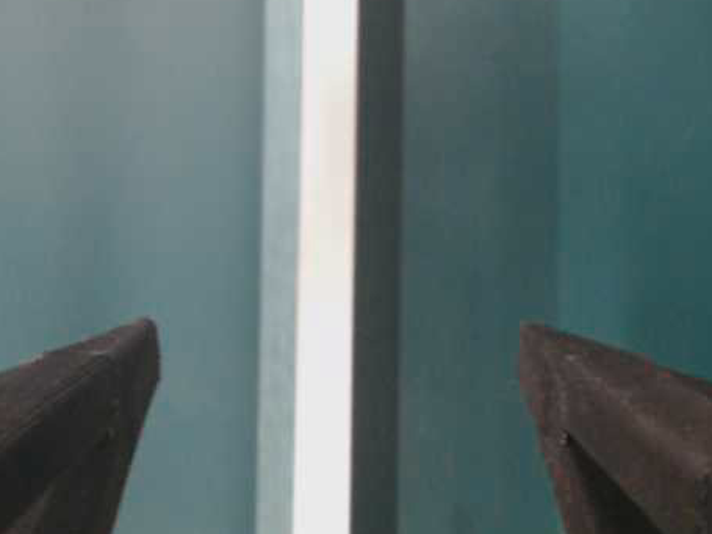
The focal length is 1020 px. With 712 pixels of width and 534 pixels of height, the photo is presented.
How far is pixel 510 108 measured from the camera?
0.334 m

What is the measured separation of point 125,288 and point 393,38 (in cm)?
11.9

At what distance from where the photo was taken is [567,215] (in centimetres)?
33.1

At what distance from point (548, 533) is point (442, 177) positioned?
0.386 ft

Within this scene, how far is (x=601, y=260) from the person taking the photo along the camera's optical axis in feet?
1.078

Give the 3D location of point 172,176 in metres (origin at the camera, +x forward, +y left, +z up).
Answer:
(0.331, 0.060, 0.030)

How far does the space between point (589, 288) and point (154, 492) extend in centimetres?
15.3

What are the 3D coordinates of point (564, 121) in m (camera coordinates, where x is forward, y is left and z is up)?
(0.334, -0.068, 0.047)

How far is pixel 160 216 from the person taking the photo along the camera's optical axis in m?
0.330

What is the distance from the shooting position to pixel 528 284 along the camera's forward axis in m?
0.328

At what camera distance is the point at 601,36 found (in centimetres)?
33.7

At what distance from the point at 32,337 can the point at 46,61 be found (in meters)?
0.091

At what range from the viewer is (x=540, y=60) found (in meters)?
0.335

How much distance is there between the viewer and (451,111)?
0.333 metres

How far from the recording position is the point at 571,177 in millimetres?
332

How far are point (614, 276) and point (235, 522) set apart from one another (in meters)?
0.144

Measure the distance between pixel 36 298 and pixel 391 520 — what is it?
0.134m

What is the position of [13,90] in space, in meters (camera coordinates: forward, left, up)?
(0.334, 0.113, 0.058)
